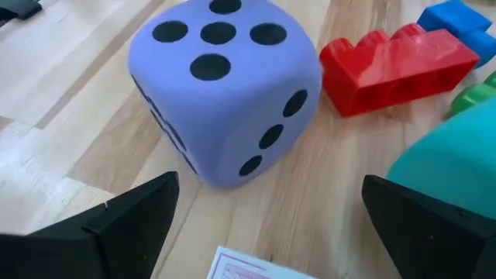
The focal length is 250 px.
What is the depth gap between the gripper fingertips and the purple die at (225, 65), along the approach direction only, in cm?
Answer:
1.4 cm.
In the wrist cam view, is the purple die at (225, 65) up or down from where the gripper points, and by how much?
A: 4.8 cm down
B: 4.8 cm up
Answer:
B
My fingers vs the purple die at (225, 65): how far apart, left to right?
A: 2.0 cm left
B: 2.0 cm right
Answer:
A
